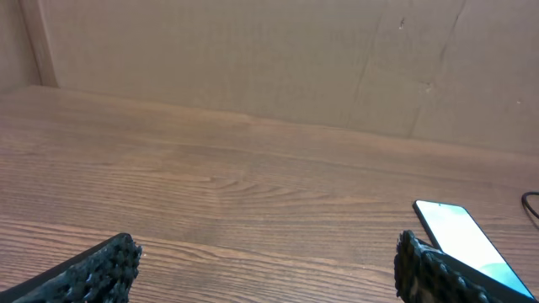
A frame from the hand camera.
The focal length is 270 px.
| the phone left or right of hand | Right |
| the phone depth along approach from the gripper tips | 190 mm |
